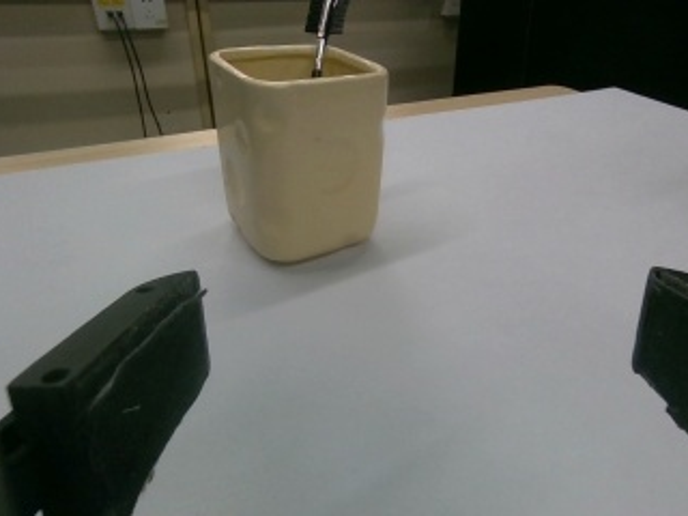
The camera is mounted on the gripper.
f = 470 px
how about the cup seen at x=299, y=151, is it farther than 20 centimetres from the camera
yes

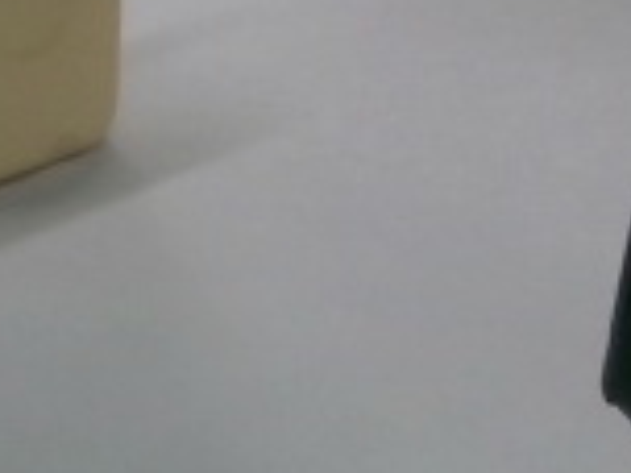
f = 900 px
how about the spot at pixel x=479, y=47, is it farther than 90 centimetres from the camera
no

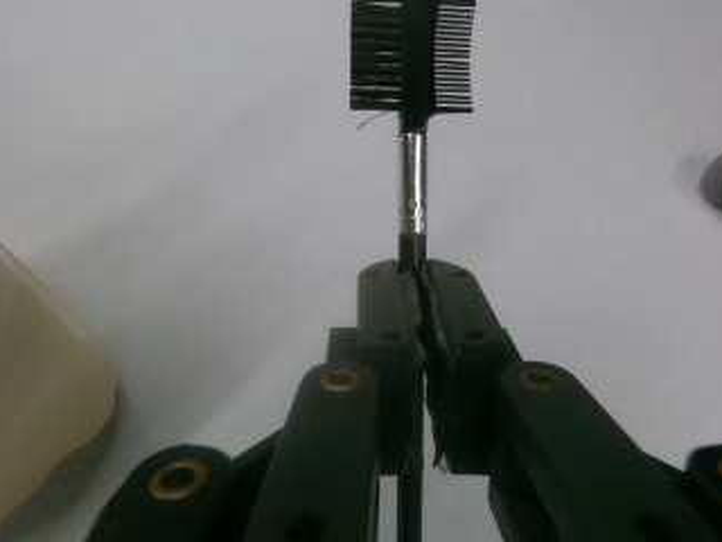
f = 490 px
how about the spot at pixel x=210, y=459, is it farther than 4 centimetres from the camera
yes

